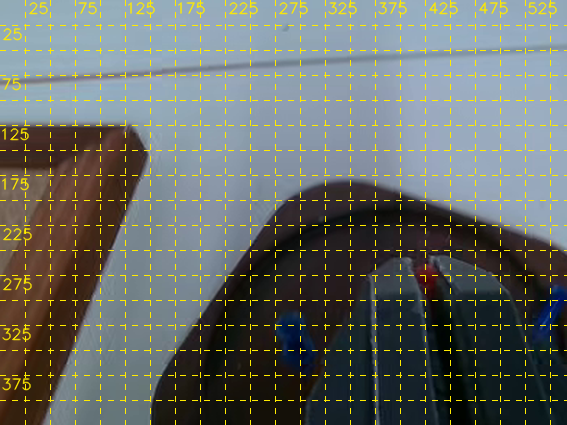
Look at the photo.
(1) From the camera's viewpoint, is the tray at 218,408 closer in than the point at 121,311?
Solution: yes
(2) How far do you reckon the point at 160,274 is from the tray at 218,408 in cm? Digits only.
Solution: 4.7
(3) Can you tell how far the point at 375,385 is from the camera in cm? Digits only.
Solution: 6.3
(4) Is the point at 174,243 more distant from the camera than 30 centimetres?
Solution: no
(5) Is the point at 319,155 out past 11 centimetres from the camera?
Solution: yes
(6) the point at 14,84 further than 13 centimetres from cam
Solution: yes
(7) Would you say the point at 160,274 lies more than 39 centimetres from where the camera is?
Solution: no
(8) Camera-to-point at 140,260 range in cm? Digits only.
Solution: 17.0
